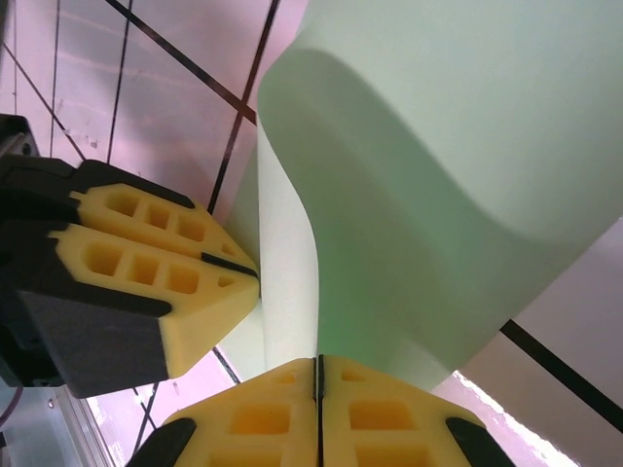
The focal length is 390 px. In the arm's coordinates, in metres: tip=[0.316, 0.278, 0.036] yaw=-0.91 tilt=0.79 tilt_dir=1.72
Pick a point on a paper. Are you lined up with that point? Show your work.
Paper: pixel (438, 146)
Going straight down, the gripper lands at: (376, 347)
Offset right in the image: about 0.019 m
Offset up in the image: about 0.055 m
Image right, in the arm's axes = (cos(yaw), sin(yaw)) = (cos(-0.91), sin(-0.91)) = (0.614, -0.790)
Image up, in the arm's axes = (-sin(yaw), cos(yaw)) = (0.790, 0.614)
Move = offset right * image right + offset up * image up = 0.019 * (0.614, -0.790) + 0.055 * (0.790, 0.614) = (0.055, 0.019) m
Target = tip + move = (0.316, 0.278) + (0.055, 0.019) = (0.371, 0.297) m
Length of the move = sqrt(0.055^2 + 0.019^2) = 0.058 m
Lined up (within 0.02 m)? 0.058 >= 0.02, so no
